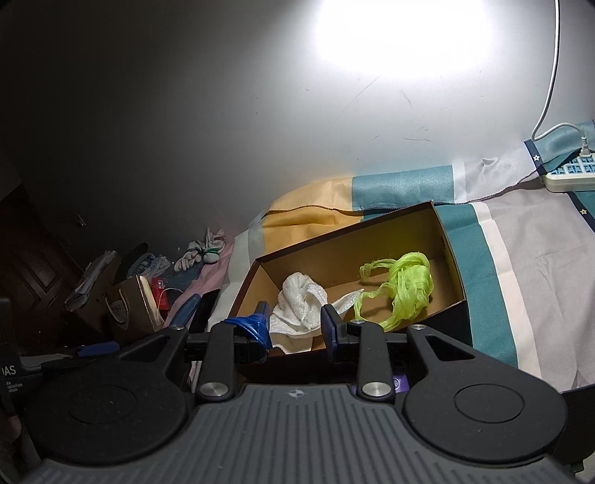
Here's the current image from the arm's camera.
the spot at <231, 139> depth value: 69 cm.
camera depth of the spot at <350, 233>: 44 cm.
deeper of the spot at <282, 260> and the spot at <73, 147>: The spot at <73, 147>.
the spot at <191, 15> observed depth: 48 cm.
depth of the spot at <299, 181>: 70 cm.
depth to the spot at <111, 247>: 134 cm.
